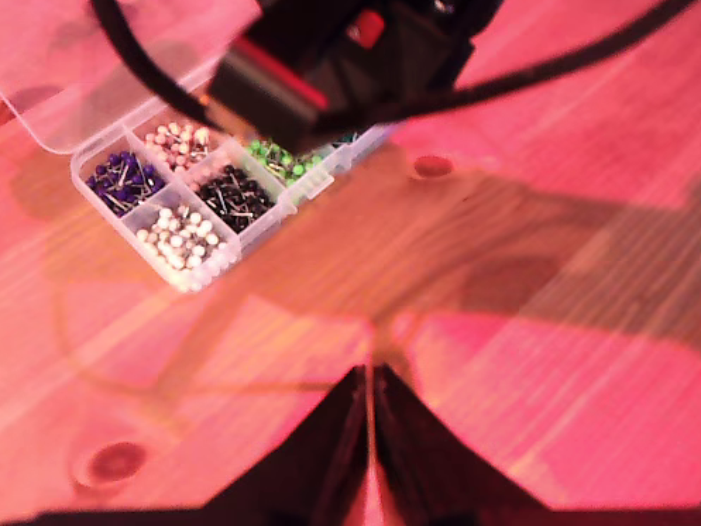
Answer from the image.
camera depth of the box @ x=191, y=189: 23.2 cm.
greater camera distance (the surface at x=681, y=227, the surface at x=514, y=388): The surface at x=681, y=227.
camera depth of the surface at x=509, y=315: 23.6 cm.
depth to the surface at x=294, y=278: 23.2 cm.
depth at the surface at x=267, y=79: 9.4 cm.
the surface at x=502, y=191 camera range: 25.7 cm.
